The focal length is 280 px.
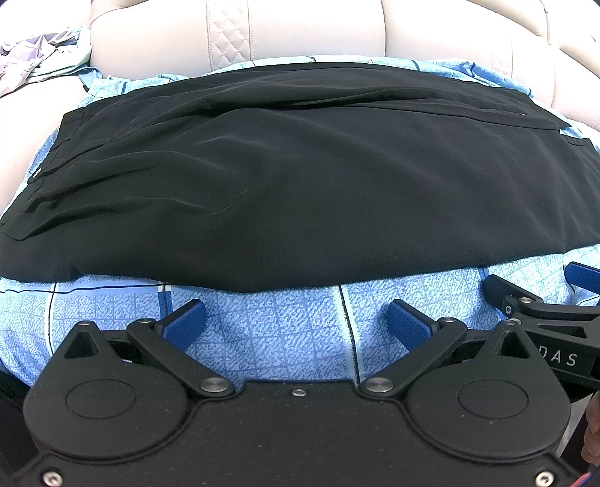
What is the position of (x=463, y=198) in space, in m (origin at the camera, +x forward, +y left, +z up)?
(0.168, -0.112, 0.026)

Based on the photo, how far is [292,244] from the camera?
0.465 ft

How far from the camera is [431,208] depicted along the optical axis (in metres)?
0.162

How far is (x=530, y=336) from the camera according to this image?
0.080 metres

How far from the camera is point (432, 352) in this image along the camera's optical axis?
2.79 inches

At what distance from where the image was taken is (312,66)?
0.302 meters

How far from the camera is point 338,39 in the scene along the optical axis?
1.530 feet

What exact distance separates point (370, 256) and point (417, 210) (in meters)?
0.048

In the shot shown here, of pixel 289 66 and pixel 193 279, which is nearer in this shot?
pixel 193 279

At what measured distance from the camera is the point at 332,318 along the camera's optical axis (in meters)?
0.126

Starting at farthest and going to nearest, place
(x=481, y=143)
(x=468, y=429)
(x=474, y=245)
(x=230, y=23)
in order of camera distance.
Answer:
(x=230, y=23) > (x=481, y=143) > (x=474, y=245) > (x=468, y=429)

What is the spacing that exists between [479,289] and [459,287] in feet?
0.048

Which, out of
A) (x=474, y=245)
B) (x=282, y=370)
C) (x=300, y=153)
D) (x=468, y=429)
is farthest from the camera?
(x=300, y=153)

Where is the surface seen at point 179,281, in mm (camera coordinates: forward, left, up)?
(131, 61, -23)

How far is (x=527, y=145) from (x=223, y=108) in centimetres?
31.7

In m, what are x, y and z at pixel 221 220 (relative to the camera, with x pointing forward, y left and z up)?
(0.145, 0.042, 0.009)

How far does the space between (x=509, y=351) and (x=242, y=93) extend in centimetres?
25.3

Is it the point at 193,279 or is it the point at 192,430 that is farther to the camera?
the point at 193,279

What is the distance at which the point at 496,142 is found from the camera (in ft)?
0.701

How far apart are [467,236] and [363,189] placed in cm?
7.2

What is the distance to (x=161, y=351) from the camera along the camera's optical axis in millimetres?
71

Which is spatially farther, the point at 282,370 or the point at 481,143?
the point at 481,143

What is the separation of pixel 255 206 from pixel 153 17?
1.935ft
